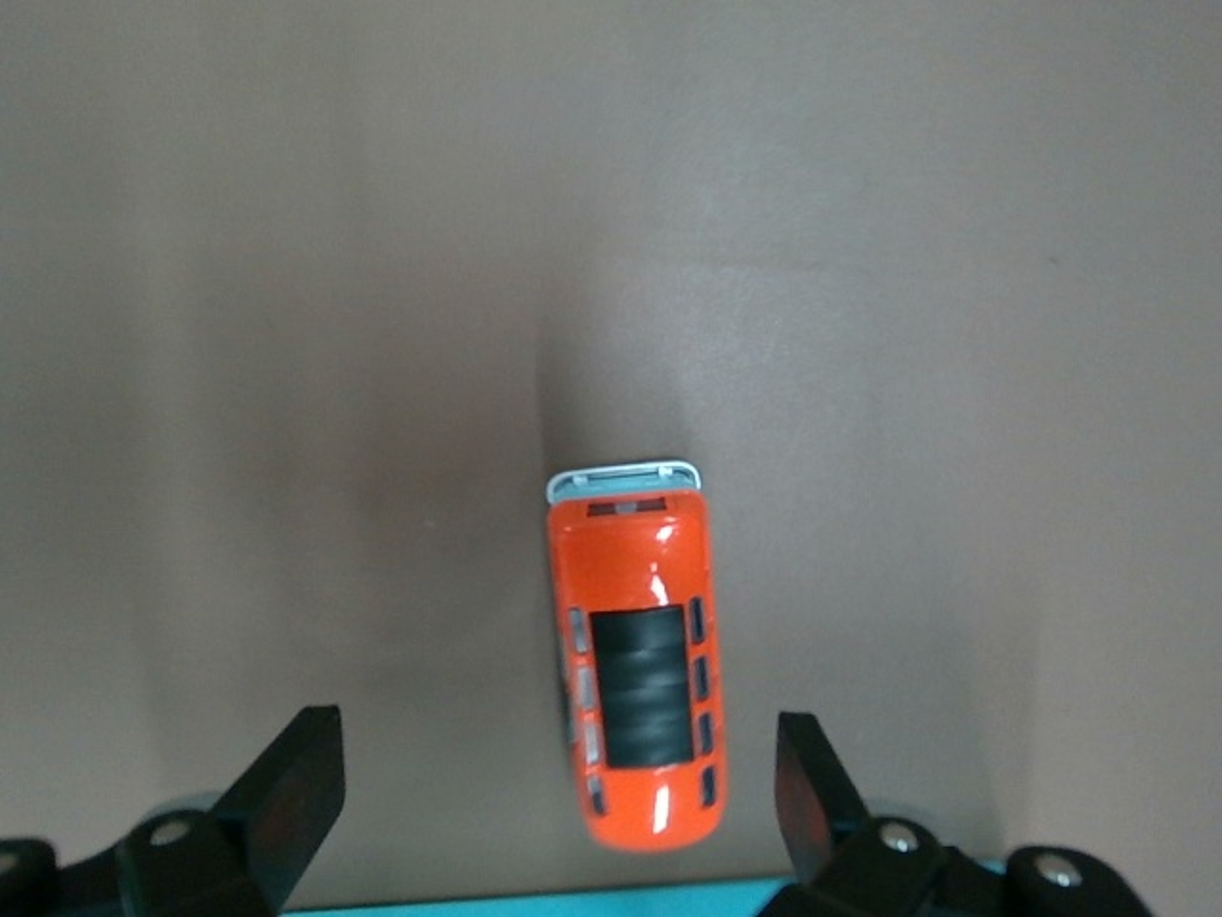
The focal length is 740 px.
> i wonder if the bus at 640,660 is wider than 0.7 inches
yes
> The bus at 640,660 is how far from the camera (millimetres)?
211
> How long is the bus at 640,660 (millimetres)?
120
